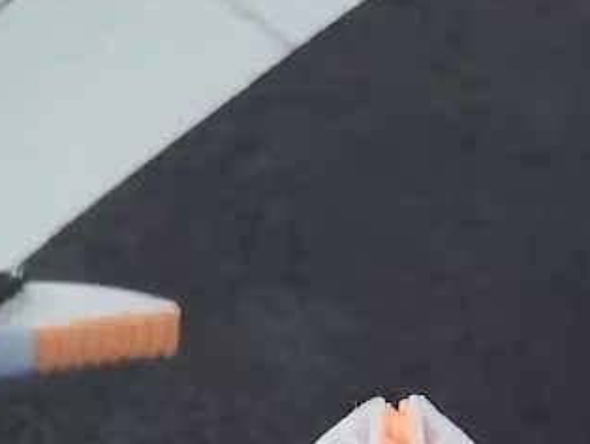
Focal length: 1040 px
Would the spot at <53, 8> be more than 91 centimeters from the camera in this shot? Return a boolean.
false
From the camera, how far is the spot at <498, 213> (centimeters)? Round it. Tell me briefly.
Close to 36 centimeters.
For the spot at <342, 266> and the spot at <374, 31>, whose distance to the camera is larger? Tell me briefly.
The spot at <374, 31> is further.
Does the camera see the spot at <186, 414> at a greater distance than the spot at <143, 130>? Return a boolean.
false
